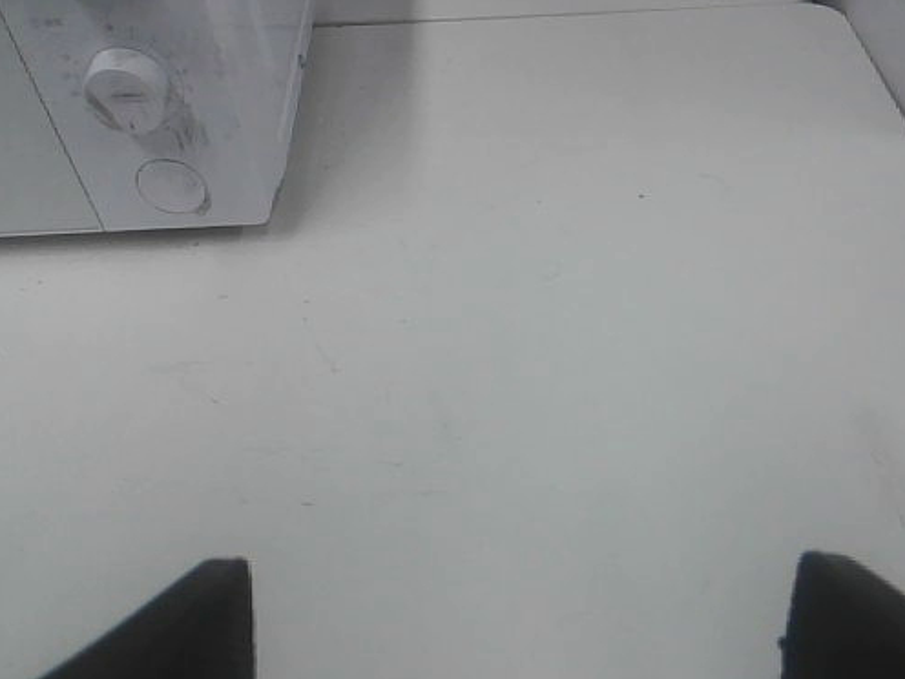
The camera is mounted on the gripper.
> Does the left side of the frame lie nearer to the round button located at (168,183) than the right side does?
yes
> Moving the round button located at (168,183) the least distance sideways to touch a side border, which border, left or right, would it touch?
left
